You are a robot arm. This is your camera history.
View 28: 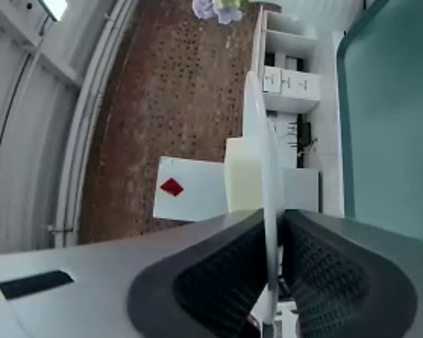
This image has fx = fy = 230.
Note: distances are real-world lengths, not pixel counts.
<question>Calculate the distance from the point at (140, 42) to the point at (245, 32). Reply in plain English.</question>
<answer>I get 148 centimeters.</answer>
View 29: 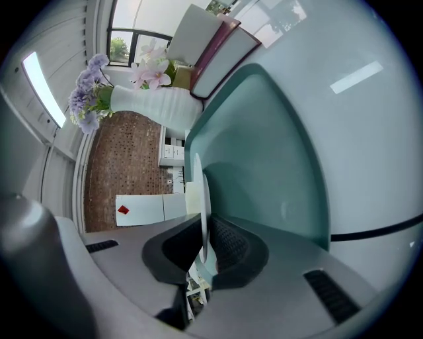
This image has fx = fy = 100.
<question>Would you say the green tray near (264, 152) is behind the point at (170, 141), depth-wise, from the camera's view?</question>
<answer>no</answer>
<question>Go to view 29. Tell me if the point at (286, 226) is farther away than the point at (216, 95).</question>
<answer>no</answer>
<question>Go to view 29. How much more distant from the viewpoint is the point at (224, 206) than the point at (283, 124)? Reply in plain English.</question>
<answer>The point at (224, 206) is farther by 7 centimeters.</answer>
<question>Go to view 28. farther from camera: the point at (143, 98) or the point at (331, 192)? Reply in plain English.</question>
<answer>The point at (143, 98) sits farther back.</answer>
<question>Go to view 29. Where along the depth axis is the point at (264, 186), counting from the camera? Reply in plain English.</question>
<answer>About 9 centimeters.</answer>
